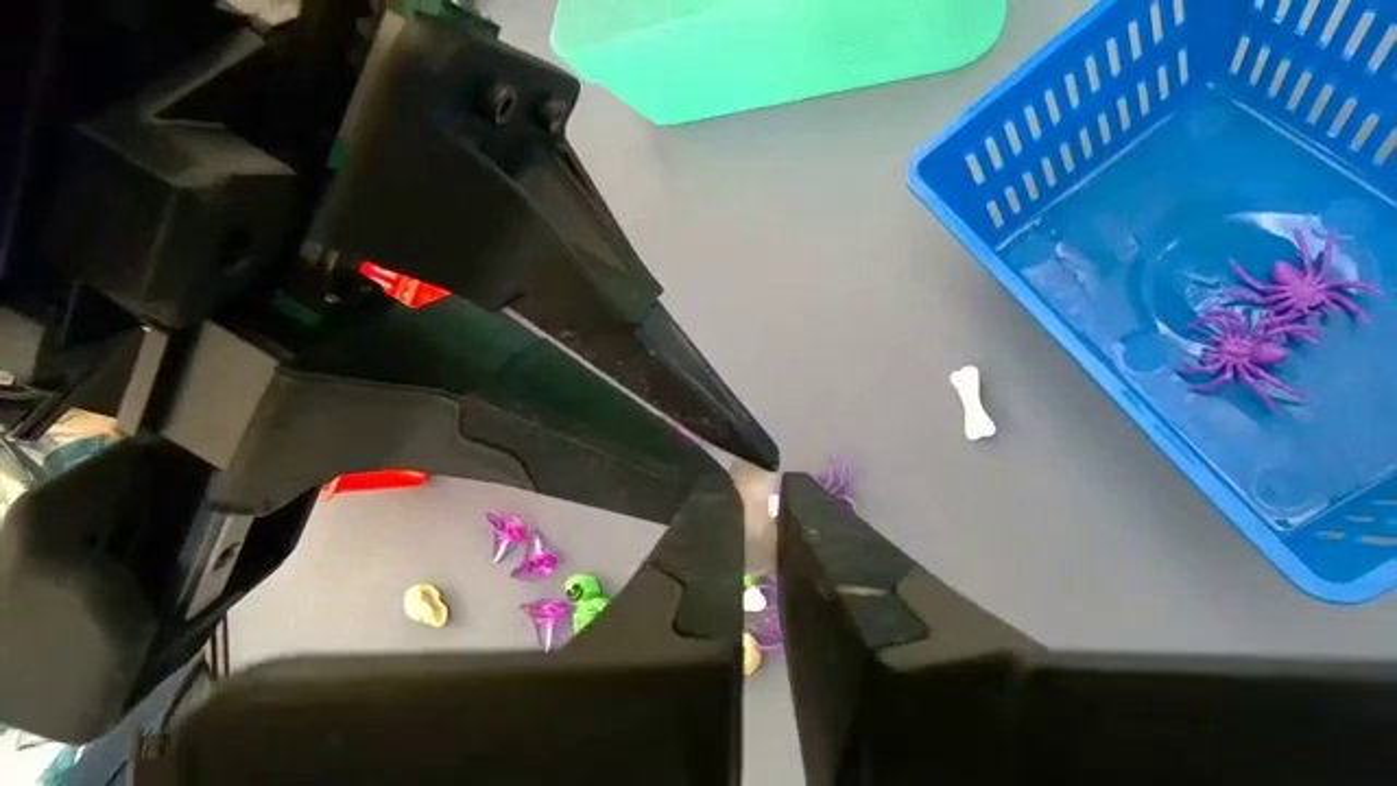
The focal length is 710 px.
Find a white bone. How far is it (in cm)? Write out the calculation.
Pixel: (974, 402)
Edges: (961, 368), (983, 439)
Span in pixels = √((983 − 961)² + (439 − 368)²) = 74 px
Actual span ≈ 2.5 cm
Distance from the camera = focal length × actual span / span in pixels = 710 × 2.5 / 74 = 24.0 cm
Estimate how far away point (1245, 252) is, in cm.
21.2
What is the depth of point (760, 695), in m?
0.252
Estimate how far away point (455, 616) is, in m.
0.336
